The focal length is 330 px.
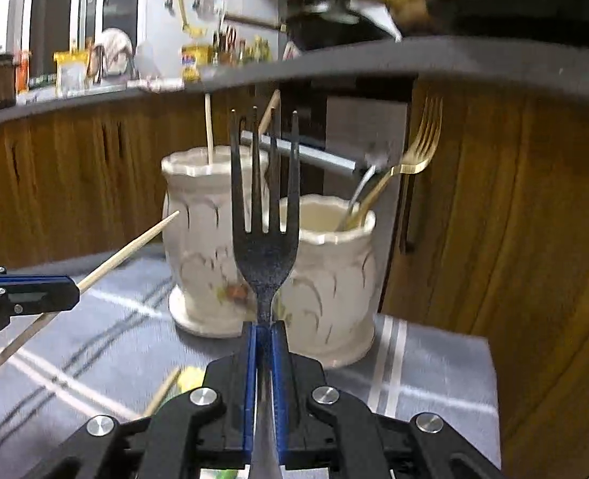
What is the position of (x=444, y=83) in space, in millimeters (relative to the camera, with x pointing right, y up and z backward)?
(190, 192, -347)

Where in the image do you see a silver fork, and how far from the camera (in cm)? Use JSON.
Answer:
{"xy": [266, 244], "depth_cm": 11.8}

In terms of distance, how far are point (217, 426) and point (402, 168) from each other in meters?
0.22

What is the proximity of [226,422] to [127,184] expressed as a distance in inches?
53.37

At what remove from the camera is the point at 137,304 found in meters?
0.31

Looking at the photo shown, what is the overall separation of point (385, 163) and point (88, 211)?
4.281 ft

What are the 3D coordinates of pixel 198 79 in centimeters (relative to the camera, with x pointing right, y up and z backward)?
(-44.5, 78.1, -141.4)

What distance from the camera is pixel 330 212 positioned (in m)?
0.26

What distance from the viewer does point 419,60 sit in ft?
1.12

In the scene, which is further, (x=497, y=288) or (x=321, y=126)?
(x=321, y=126)

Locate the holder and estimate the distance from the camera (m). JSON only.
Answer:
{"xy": [329, 270], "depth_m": 0.208}

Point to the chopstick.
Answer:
(128,250)

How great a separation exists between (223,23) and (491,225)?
1.72 m

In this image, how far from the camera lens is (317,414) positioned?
0.07 m

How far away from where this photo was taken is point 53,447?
14.7cm

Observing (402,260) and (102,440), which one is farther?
(402,260)

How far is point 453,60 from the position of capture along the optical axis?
29.9 cm

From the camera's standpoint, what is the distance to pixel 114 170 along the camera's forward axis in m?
1.17

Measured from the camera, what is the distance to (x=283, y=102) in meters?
0.72

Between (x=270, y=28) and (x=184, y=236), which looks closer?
(x=184, y=236)
